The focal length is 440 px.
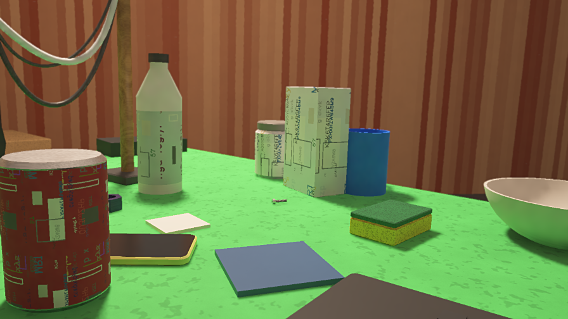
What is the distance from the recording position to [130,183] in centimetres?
72.2

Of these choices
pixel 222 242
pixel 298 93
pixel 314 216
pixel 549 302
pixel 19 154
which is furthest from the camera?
pixel 298 93

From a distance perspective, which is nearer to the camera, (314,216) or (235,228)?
(235,228)

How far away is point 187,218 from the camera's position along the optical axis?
53.6cm

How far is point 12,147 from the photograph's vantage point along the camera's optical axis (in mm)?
2274

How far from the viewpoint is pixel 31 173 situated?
0.294 metres

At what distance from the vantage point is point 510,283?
0.388 meters

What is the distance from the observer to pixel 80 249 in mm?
317

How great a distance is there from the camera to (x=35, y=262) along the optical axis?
30.4 cm

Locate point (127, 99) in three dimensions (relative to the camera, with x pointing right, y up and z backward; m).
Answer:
(-0.263, 0.102, -0.737)

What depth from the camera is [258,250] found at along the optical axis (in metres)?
0.435

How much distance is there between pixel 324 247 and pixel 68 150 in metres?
0.263

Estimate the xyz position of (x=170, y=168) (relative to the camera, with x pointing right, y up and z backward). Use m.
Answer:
(-0.172, -0.013, -0.667)

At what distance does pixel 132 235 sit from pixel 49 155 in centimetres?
15.6

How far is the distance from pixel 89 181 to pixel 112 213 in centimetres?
26.3

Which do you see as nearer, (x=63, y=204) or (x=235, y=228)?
(x=63, y=204)

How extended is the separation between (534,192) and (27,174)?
584 millimetres

